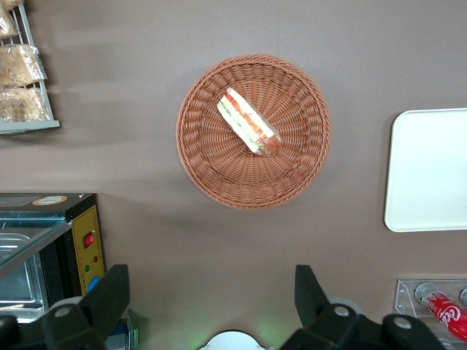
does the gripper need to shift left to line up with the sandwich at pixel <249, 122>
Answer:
no
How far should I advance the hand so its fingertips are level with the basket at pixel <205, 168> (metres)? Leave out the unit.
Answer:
0.430
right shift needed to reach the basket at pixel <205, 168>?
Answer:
no
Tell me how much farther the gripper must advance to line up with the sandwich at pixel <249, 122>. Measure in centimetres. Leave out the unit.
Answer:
34.2
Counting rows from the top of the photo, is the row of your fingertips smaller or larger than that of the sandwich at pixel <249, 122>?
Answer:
larger
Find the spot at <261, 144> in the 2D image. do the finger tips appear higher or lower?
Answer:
lower
